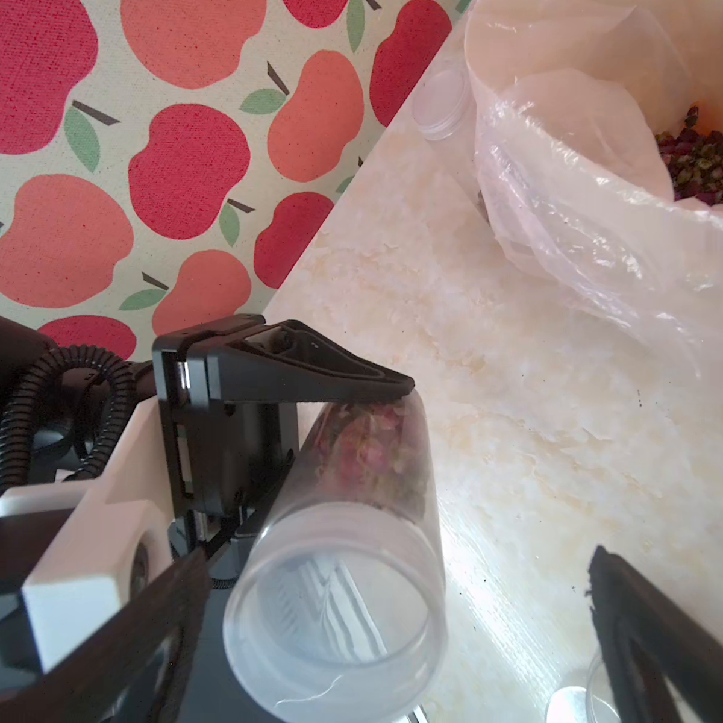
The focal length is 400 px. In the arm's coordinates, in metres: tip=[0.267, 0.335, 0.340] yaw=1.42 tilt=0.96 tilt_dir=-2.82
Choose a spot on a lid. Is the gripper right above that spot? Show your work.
Lid: pixel (443, 99)
Spot straight below the gripper: (413, 576)
Error right in the picture ≈ -0.048 m (measured parallel to the ground, though from here the point appears right of the landing spot)
Error up in the picture ≈ 0.317 m
Picture right, in the arm's axes = (cos(yaw), sin(yaw)) = (cos(1.42), sin(1.42)) = (0.150, 0.989)
Picture up, in the arm's axes = (-sin(yaw), cos(yaw)) = (-0.989, 0.150)
Move = error right × picture right + error up × picture up = -0.048 × (0.150, 0.989) + 0.317 × (-0.989, 0.150) = (-0.321, 0.000) m
Goal = tip + move = (0.267, 0.335) + (-0.321, 0.000) = (-0.054, 0.335) m
Distance to move = √((-0.321)² + 0.000²) = 0.321 m
Lined up (within 0.02 m)? 0.321 ≥ 0.02, so no
